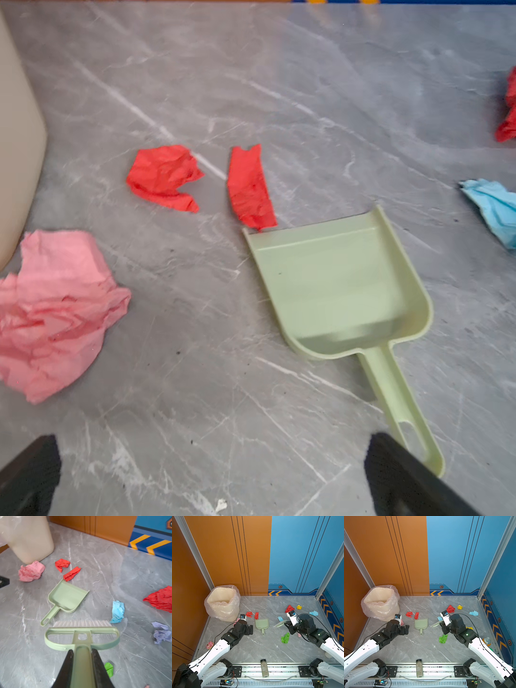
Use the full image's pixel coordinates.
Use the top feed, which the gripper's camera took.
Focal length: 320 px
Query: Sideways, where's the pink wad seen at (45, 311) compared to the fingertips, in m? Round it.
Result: left 0.11 m
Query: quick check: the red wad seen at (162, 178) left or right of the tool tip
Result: left
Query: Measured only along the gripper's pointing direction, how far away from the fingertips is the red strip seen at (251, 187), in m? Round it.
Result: around 0.23 m
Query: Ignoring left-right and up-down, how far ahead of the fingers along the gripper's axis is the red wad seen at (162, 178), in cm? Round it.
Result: around 23 cm
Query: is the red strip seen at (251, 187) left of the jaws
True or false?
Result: false
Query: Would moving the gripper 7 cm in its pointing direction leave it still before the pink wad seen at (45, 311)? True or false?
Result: true
